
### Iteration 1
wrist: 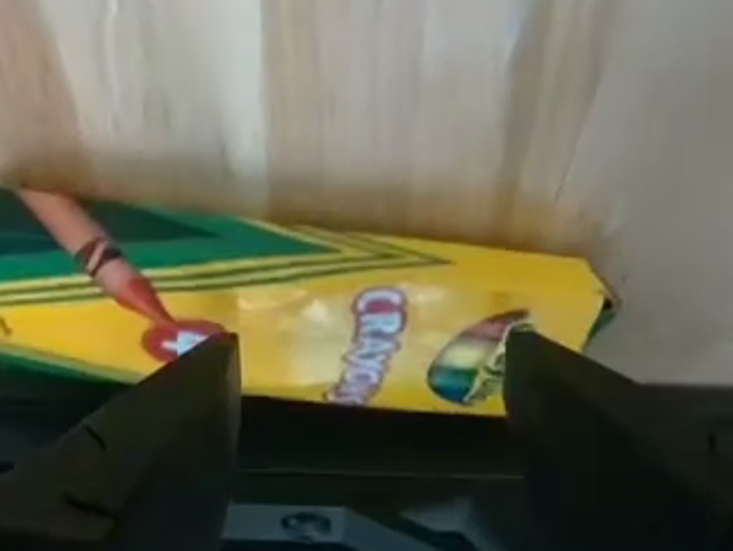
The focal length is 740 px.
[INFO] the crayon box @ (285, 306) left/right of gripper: Left.

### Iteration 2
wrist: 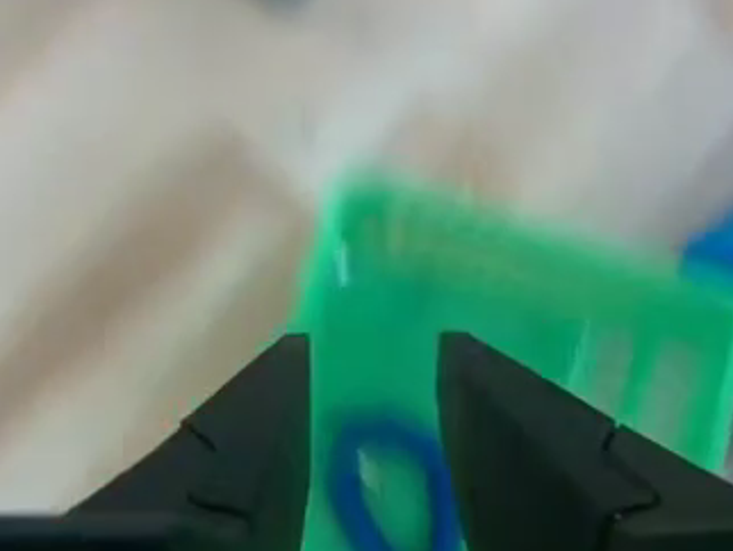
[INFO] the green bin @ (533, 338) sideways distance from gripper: Right 5.7 cm.
